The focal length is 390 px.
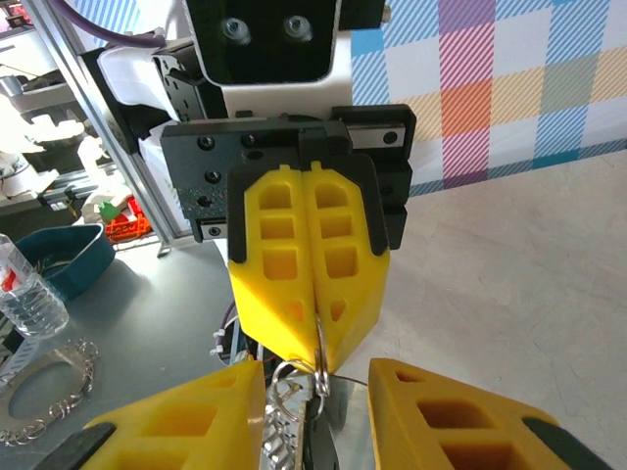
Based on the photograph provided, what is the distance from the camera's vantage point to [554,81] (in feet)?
2.150

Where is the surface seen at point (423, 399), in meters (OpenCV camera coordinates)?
(0.021, 0.030, 0.070)

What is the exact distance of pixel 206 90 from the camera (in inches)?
9.29

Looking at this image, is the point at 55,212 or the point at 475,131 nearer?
the point at 475,131

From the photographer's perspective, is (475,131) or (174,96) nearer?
(174,96)

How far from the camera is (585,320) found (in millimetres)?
434

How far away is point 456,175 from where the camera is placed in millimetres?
754

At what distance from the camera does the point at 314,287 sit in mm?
113

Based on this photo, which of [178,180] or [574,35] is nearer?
[178,180]

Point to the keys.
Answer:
(285, 430)

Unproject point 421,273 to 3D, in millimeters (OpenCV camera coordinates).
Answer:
(162, 53, 551)

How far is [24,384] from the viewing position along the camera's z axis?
1.823ft

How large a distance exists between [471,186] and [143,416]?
2.341 feet

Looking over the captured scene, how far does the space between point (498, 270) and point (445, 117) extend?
304 mm

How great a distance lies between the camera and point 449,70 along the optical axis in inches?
24.99

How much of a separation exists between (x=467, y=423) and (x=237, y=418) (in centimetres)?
4.2

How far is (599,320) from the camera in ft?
1.411

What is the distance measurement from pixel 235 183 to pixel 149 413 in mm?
79
